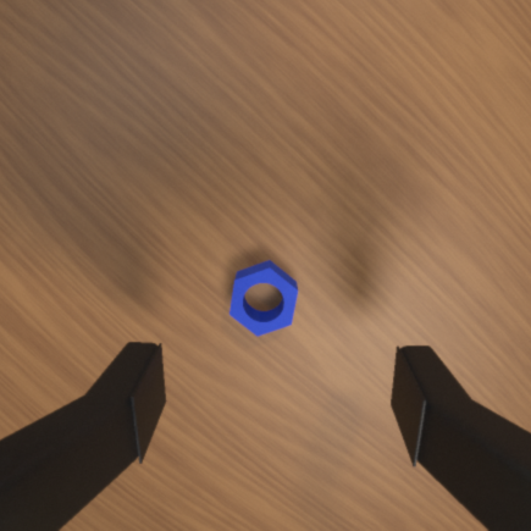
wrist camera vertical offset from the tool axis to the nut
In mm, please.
The nut is 5mm up.
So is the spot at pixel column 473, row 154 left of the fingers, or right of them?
The spot at pixel column 473, row 154? right.
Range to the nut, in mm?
Approximately 162mm.
